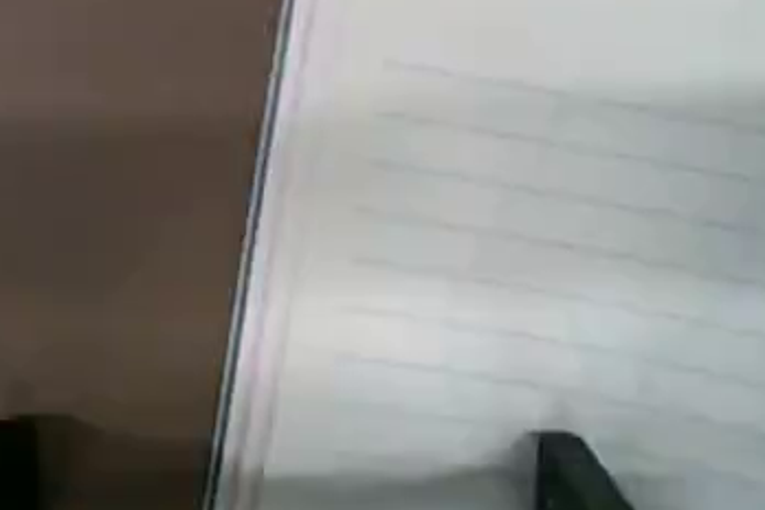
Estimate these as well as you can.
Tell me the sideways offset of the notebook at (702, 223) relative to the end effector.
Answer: 6.6 cm right
